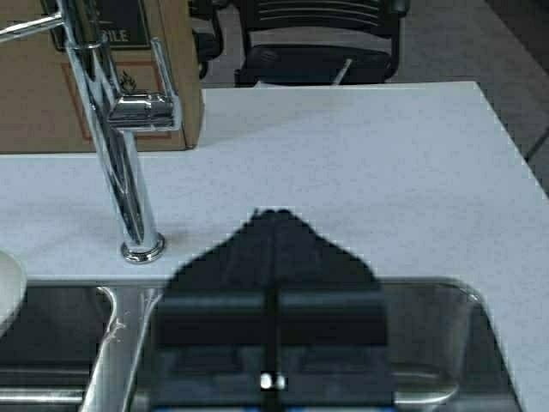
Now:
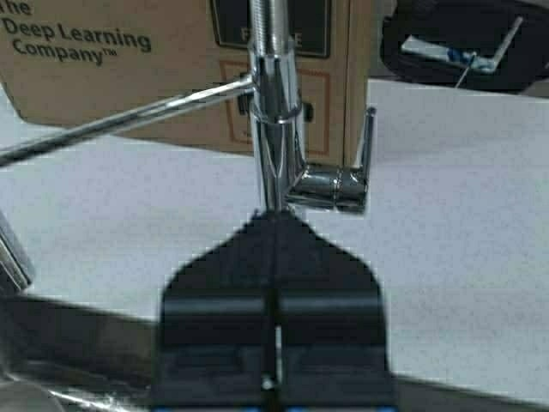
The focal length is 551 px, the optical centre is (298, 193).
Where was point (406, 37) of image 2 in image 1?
[255, 81]
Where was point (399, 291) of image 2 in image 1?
[236, 222]
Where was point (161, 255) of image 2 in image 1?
[21, 230]
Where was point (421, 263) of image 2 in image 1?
[254, 201]
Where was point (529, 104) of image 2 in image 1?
[339, 89]
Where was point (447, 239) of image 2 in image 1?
[275, 182]
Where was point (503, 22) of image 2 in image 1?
[337, 61]
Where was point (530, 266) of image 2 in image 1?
[342, 189]
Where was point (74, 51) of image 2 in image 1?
out of view
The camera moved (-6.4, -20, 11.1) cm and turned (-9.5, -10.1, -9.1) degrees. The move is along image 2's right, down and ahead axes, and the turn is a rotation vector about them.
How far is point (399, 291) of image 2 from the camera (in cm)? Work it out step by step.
Match in image 1: (236, 222)
Lens distortion: small
With the camera's turn undone = (236, 222) rotated by (9.5, 10.1, 9.1) degrees = (337, 128)
Parallax in y = 128 − 291 = -163 px
Pixels from centre = 128 − 193 = -65 px
Depth = (focal length × move down − pixels from centre × move ahead) ÷ parallax = (551 × (-20) − (-65) × 11.1) ÷ (-163) = (-11020 − (-721.5)) ÷ (-163) = -10298.5 ÷ (-163) = 63.2 cm
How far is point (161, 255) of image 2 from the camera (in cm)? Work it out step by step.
Match in image 1: (21, 230)
Lens distortion: small
With the camera's turn undone = (21, 230) rotated by (9.5, 10.1, 9.1) degrees = (137, 105)
Parallax in y = 105 − 255 = -150 px
Pixels from centre = 105 − 193 = -88 px
Depth = (focal length × move down − pixels from centre × move ahead) ÷ parallax = (551 × (-20) − (-88) × 11.1) ÷ (-150) = (-11020 − (-976.8)) ÷ (-150) = -10043.2 ÷ (-150) = 67.0 cm
